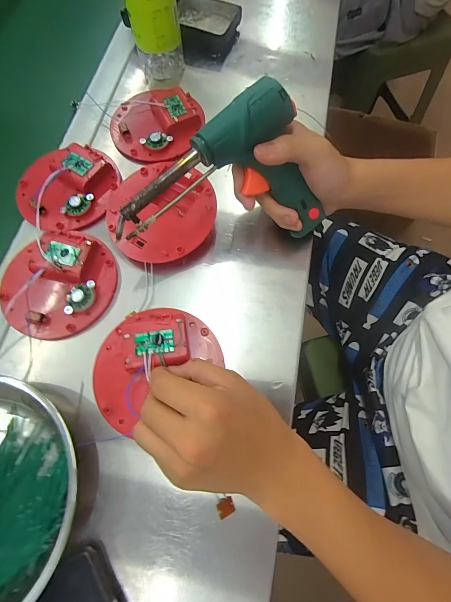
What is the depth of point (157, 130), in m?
0.385
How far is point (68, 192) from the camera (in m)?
0.357
